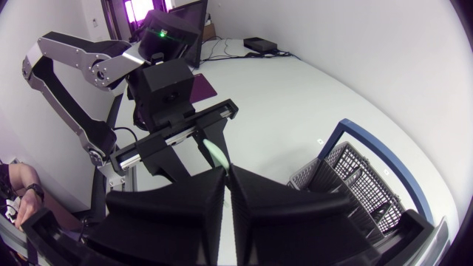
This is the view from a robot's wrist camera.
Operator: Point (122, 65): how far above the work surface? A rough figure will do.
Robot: 296 millimetres
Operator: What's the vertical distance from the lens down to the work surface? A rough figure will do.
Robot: 343 millimetres
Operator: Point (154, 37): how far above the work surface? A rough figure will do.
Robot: 318 millimetres
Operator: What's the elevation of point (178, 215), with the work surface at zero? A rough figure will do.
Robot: 304 millimetres
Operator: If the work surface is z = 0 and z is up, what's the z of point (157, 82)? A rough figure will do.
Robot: 291 millimetres
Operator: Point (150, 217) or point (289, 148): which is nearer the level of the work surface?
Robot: point (289, 148)
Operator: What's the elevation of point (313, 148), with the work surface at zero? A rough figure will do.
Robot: 0 millimetres
